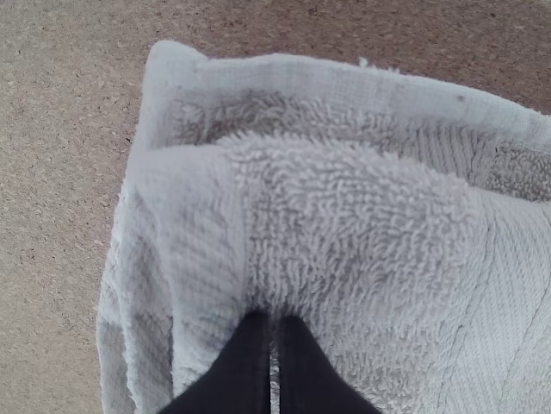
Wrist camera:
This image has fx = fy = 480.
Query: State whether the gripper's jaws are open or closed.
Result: The gripper looks closed, with its two dark jaws nearly touching.
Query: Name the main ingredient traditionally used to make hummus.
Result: Chickpeas
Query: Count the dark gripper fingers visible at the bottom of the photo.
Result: Two fingers
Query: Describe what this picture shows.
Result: A folded, pale grey-white terry towel lies on a speckled brown surface, with the dark tips of a gripper at the bottom edge.
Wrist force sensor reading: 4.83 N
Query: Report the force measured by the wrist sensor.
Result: The wrist sensor measured a force of 4.83 N.
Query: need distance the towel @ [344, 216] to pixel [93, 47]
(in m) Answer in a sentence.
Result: My estimate is 0.083 m.
